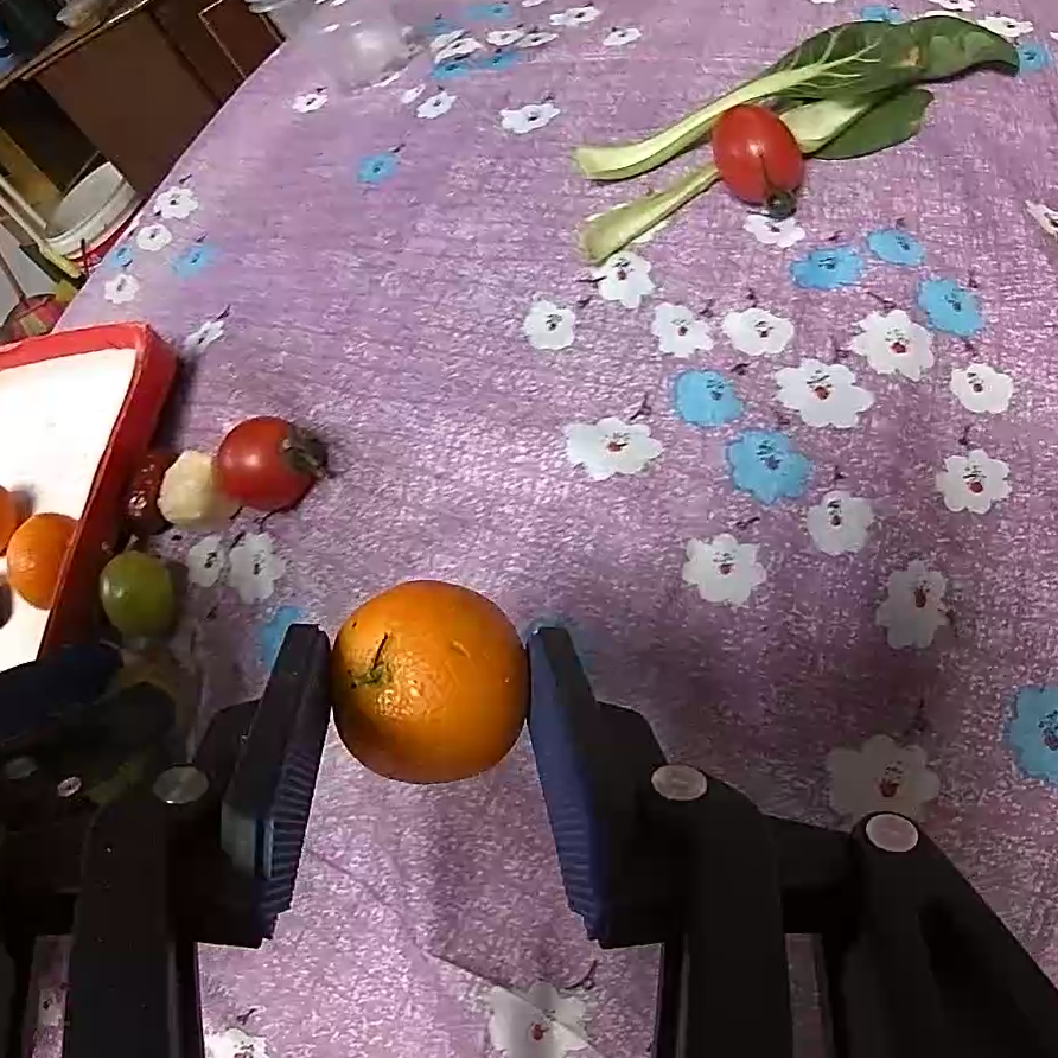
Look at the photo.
If the two vertical halves of the frame changed places, would the part of the purple flowered cloth at (841, 491) be found to the left of the centre line?
yes
Does the right half of the photo contain more or less of the red-rimmed white tray at (57, 416) than the left half?
less
Which half of the picture would contain the part of the purple flowered cloth at (841, 491), right or left, after a flip that keeps the top and bottom edges where they are?
left
